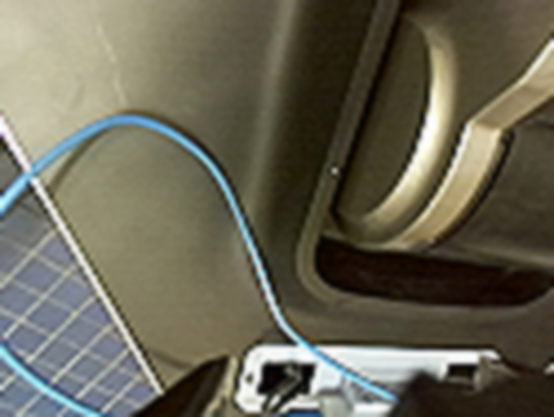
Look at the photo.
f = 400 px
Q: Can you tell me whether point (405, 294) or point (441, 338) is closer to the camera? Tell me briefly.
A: Of point (405, 294) and point (441, 338), the camera is closer to point (405, 294).
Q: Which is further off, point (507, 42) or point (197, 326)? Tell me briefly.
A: Of point (507, 42) and point (197, 326), the one with the larger depth is point (197, 326).
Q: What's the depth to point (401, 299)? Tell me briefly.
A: In this image, the depth of point (401, 299) is roughly 0.257 m.
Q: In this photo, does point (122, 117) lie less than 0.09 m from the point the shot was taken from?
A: No
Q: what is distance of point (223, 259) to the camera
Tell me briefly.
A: The camera is separated from point (223, 259) by 0.241 m.
